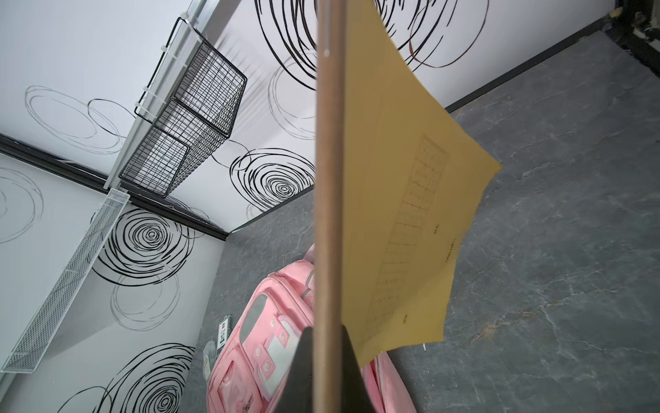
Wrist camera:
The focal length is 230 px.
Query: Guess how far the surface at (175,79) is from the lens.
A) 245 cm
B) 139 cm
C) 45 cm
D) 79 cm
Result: C)
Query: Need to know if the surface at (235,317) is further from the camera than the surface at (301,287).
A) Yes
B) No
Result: A)
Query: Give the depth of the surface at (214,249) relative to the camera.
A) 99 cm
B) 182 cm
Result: A)
